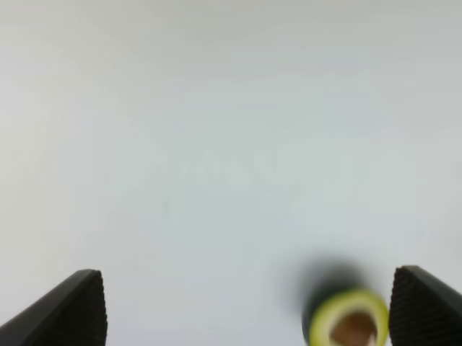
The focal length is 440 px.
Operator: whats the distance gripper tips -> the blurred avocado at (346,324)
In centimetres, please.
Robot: roughly 20.1 centimetres
